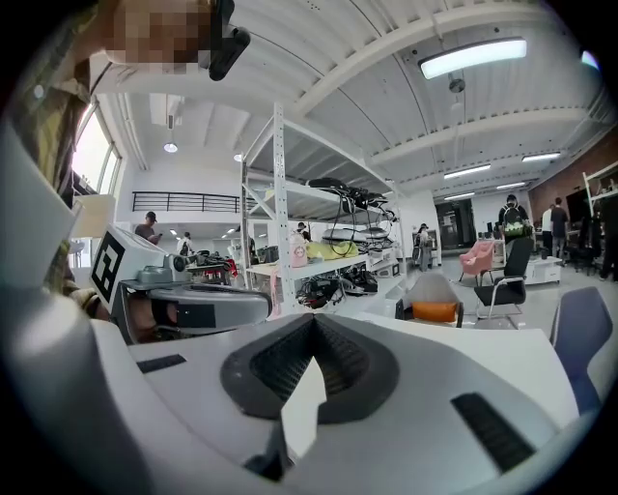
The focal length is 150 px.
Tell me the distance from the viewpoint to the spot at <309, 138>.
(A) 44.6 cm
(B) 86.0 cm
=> (B)
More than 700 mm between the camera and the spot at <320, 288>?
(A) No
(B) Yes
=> (B)
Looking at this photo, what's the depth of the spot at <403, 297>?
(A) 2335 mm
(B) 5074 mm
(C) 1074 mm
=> (C)
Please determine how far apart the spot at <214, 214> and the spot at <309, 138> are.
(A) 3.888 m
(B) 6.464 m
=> (B)
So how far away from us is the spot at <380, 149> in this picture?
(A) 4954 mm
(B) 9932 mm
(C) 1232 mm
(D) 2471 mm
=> (D)
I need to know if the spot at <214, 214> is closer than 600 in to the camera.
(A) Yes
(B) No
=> (A)
